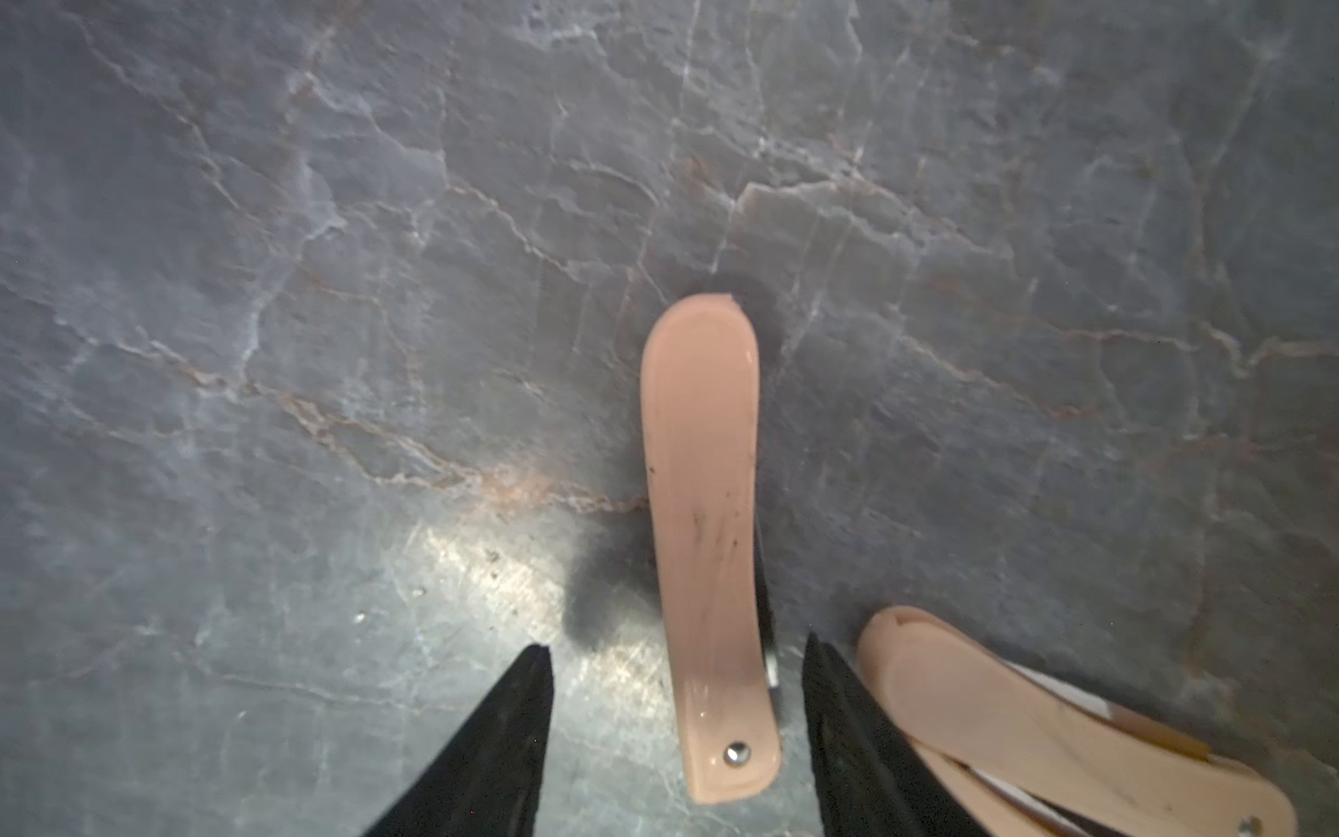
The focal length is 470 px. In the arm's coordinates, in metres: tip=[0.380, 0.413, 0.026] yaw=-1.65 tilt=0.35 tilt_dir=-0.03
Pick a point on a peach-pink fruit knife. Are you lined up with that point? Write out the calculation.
Peach-pink fruit knife: at (706, 521)
Going straight down, the gripper lands at: (673, 677)
Gap right in the picture ≈ 0.006 m
Gap up in the picture ≈ 0.033 m
Picture right, in the arm's axes = (cos(yaw), sin(yaw)) = (cos(-1.65), sin(-1.65)) = (-0.079, -0.997)
Picture up, in the arm's axes = (-sin(yaw), cos(yaw)) = (0.997, -0.079)
Move = gap right · picture right + gap up · picture up = 0.006 · (-0.079, -0.997) + 0.033 · (0.997, -0.079) = (0.032, -0.009) m
New position = tip + move = (0.380, 0.413) + (0.032, -0.009) = (0.412, 0.404) m
Distance to move = √(0.032² + (-0.009)²) = 0.033 m
Lined up (within 0.02 m)? 0.033 ≥ 0.02, so no
